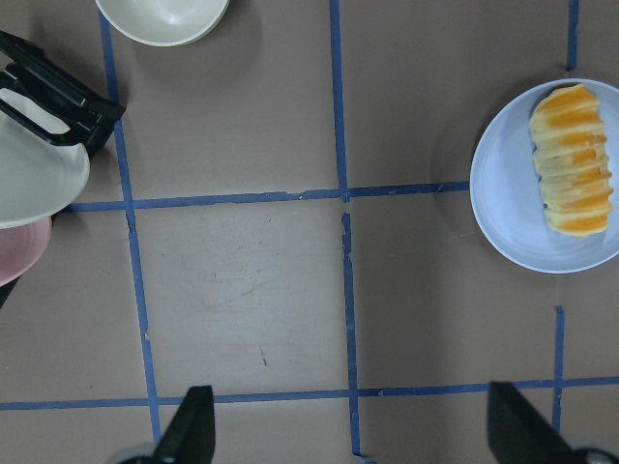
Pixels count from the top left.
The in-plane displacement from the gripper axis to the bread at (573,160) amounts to 24.1 cm to the right and 9.7 cm up.
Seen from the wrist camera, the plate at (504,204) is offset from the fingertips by 19.5 cm to the right.
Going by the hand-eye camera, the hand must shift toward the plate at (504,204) up.
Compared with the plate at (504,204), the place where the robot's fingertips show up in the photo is lower.
